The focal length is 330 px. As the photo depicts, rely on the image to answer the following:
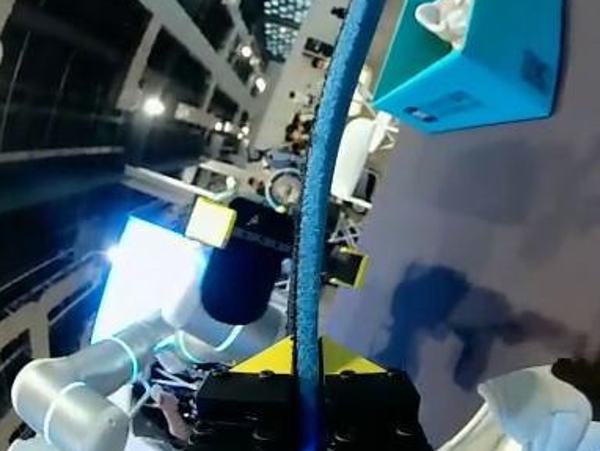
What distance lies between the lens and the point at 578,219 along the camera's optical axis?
8.95 inches

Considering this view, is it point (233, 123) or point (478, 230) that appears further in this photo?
point (233, 123)

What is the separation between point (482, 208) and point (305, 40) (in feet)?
23.99

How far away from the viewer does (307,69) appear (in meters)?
6.73

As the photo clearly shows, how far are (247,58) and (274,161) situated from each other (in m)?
4.95

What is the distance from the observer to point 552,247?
255 mm

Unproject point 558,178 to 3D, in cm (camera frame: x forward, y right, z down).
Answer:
(26.6, 27.0, -4.8)

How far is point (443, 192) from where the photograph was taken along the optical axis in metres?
0.52

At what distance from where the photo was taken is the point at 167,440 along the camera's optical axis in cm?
246.2

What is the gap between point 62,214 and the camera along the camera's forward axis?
14.919 ft

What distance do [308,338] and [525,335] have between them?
0.28 meters

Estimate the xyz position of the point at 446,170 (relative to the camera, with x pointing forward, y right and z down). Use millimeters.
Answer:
(526, 253, -94)

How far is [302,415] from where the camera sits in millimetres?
85

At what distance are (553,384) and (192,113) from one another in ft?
24.75

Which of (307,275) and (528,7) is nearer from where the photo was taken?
(307,275)

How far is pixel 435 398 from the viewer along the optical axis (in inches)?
13.79

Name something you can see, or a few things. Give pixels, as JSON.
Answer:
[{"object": "insole", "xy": [327, 178]}]

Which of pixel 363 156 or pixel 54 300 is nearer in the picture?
pixel 363 156
